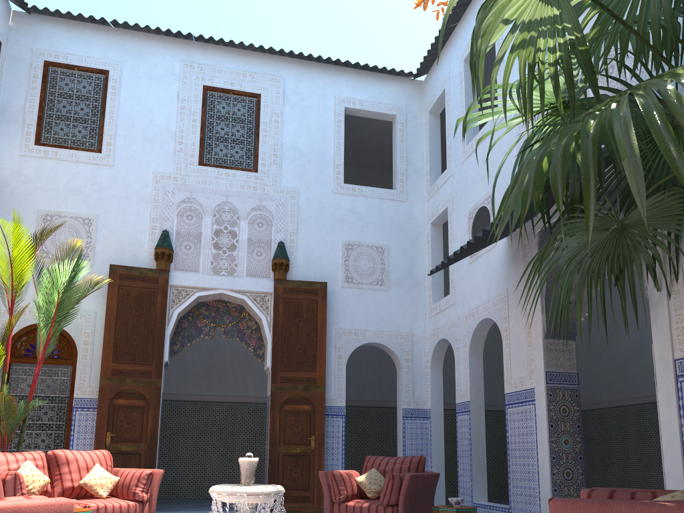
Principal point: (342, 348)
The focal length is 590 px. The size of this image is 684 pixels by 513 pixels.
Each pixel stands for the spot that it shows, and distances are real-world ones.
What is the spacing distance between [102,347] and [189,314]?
0.97 meters

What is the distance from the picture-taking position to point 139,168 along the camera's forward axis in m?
6.22

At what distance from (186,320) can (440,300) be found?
276 centimetres

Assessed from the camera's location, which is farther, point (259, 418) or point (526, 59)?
point (259, 418)

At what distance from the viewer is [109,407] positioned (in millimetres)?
5629

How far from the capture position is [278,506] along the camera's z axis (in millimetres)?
3134

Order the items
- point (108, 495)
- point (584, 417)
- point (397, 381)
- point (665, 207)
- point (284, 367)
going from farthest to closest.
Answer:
point (584, 417) > point (397, 381) > point (284, 367) > point (108, 495) > point (665, 207)

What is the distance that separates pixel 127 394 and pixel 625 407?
256 inches

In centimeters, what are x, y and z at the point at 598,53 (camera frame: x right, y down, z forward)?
(147, -169, 335)

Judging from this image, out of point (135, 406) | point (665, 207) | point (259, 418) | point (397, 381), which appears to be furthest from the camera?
point (259, 418)

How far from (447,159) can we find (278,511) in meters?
4.62

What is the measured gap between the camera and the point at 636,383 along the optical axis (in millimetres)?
7942

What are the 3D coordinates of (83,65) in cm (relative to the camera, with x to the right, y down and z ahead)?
(-277, -303, 626)

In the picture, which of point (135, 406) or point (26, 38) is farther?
point (26, 38)

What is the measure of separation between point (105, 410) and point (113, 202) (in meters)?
2.18

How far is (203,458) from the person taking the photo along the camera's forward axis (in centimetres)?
805

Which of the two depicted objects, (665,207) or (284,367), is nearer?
(665,207)

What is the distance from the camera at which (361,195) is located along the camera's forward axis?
678 cm

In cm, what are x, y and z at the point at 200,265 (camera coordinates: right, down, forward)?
(-150, -88, 618)

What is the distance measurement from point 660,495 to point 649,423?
639 cm

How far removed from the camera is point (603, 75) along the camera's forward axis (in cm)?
284

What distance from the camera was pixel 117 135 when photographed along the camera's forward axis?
622 centimetres

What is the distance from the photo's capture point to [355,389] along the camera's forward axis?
28.7 feet
